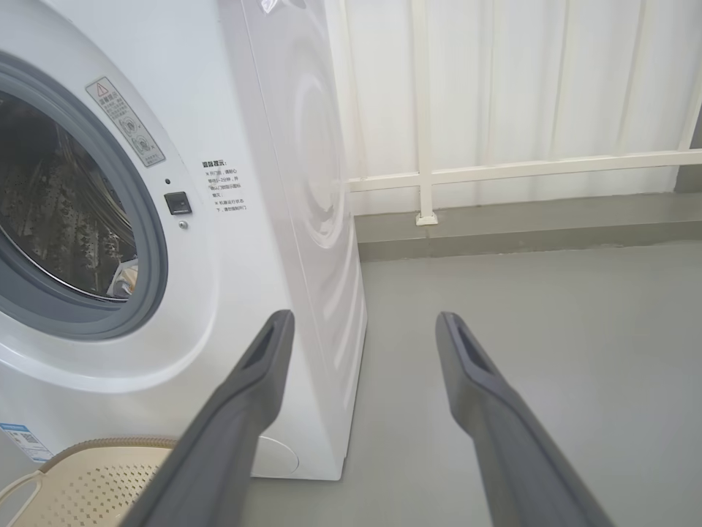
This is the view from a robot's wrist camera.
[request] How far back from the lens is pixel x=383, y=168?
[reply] Estimated at 49.6 in.
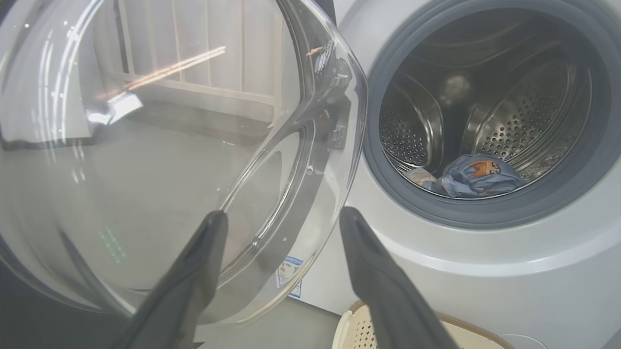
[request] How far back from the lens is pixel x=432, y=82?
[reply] Estimated at 28.2 in.
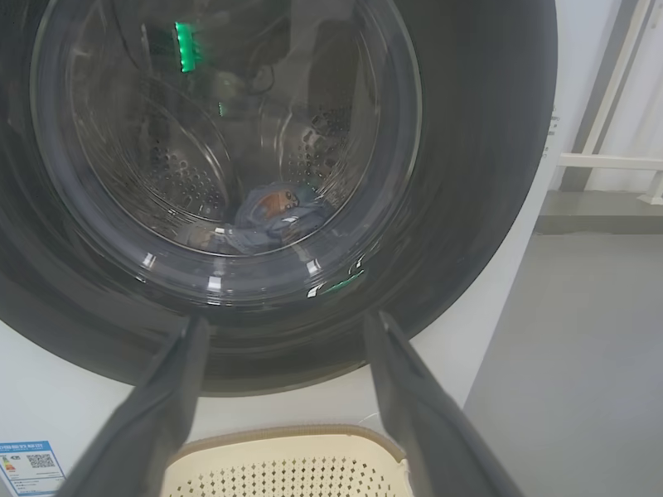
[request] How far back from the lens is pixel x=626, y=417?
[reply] Estimated at 28.3 in.
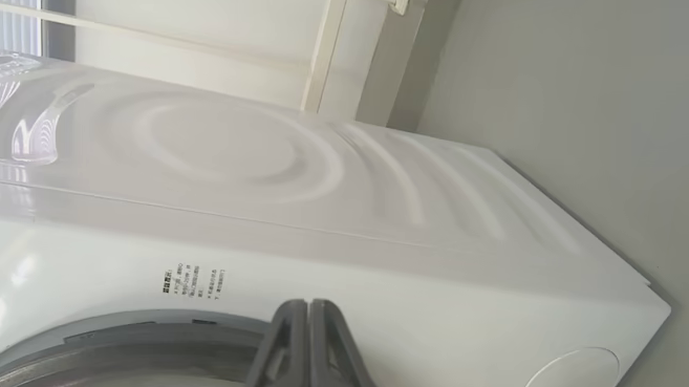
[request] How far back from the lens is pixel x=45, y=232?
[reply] Estimated at 14.3 in.
